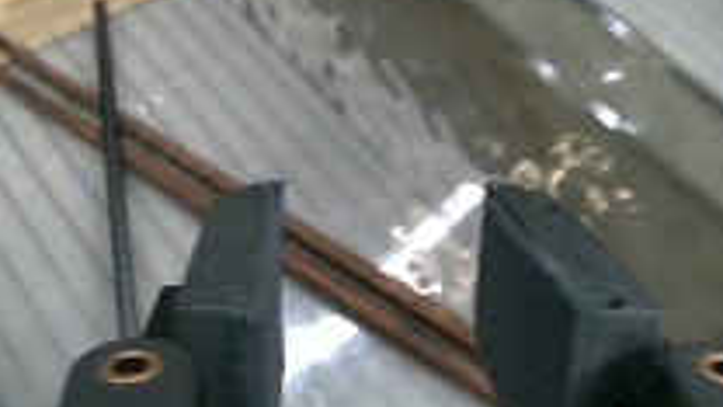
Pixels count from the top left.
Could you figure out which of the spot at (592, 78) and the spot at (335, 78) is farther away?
The spot at (335, 78).
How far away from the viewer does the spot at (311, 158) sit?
23.5 cm.
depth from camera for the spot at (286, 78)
25.1 cm.
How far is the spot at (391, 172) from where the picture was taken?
23.5 cm.
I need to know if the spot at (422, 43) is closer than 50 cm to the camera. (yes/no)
Yes.
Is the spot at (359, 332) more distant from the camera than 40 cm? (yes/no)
No.
